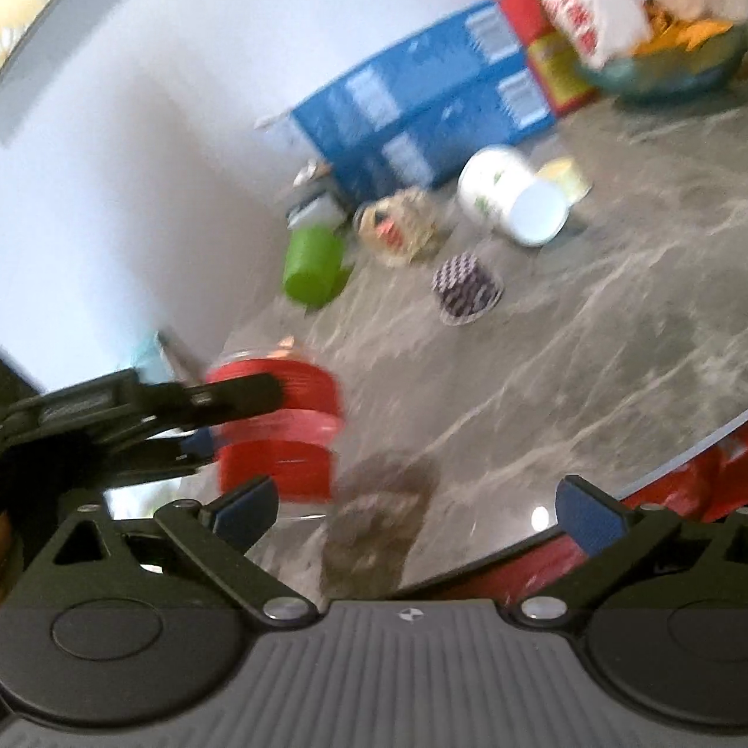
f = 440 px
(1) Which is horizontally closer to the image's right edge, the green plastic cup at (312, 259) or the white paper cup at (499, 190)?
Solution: the white paper cup
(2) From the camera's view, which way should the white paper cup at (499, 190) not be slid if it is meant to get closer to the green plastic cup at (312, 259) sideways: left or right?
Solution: right
